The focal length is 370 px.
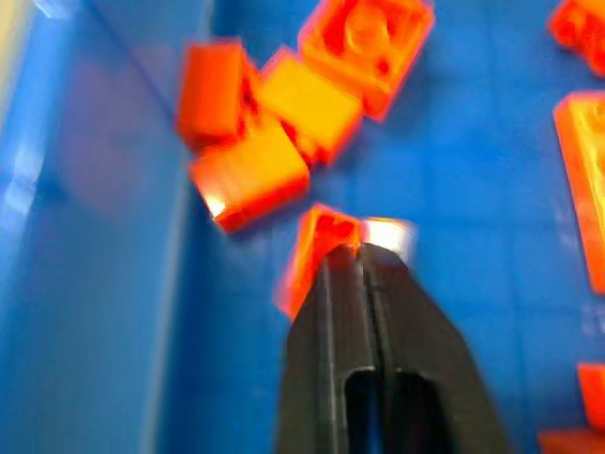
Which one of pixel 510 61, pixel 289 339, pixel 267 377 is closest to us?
pixel 289 339

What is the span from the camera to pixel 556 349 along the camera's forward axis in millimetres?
117

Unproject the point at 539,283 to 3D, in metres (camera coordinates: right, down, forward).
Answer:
(0.080, 0.019, 0.123)

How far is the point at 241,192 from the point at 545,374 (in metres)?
0.111

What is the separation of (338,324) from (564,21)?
0.512 feet

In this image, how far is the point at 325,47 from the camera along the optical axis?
0.414 ft

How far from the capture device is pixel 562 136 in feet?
0.440

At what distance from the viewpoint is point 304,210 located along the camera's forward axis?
0.423 feet

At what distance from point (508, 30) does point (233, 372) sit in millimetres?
165

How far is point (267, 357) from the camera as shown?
0.117 metres

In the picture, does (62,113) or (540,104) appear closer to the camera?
(62,113)

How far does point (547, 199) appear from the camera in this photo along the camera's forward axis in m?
0.130

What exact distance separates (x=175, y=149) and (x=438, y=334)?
98 mm

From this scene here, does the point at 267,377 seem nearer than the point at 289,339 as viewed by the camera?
No

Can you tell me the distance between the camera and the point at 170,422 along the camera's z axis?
0.362ft

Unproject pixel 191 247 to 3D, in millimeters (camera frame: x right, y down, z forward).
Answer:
(-36, 7, 125)

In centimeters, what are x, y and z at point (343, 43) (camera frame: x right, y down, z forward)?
(1.6, -6.4, 12.9)

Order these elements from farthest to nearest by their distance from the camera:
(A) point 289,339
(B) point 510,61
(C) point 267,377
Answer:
(B) point 510,61 → (C) point 267,377 → (A) point 289,339

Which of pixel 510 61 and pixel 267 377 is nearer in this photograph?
pixel 267 377

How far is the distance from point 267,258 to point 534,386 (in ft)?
0.303

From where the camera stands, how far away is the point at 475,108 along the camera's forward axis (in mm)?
140

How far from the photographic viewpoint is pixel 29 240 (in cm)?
6.4

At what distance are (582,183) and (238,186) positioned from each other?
115 mm
